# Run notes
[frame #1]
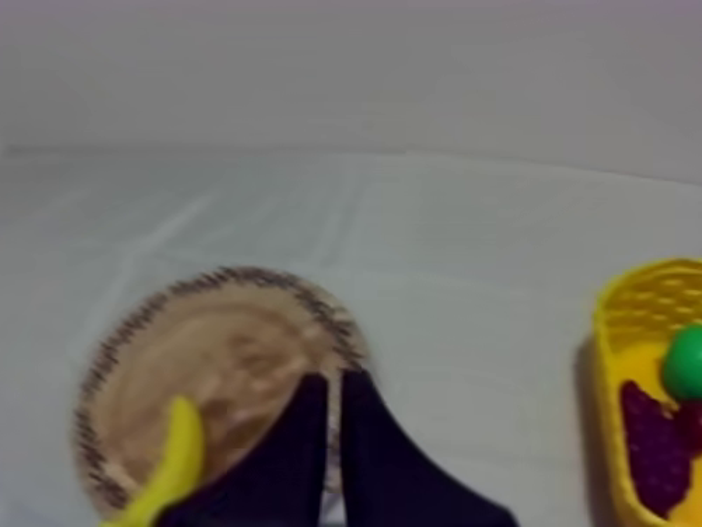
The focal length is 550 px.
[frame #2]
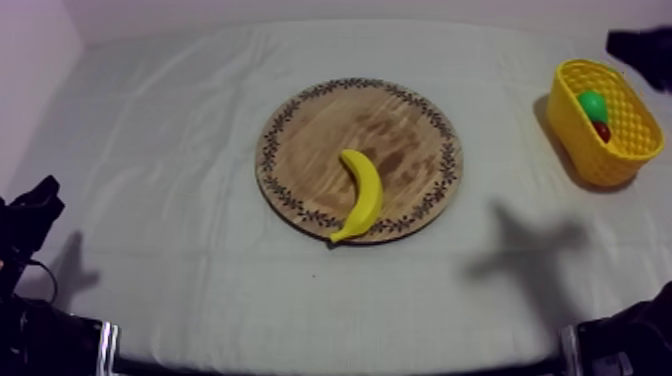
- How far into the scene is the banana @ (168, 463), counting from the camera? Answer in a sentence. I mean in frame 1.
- The distance from the camera to the banana @ (168, 463) is 0.405 m.
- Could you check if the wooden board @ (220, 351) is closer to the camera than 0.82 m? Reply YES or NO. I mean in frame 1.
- YES.
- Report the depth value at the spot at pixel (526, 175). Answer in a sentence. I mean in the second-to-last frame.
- The camera is separated from the spot at pixel (526, 175) by 0.621 m.
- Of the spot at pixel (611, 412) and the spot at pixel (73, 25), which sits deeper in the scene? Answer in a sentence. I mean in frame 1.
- Between the spot at pixel (611, 412) and the spot at pixel (73, 25), the object deeper in the scene is the spot at pixel (73, 25).
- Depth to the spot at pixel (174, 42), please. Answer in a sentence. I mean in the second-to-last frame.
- In camera coordinates, the spot at pixel (174, 42) has a depth of 0.634 m.
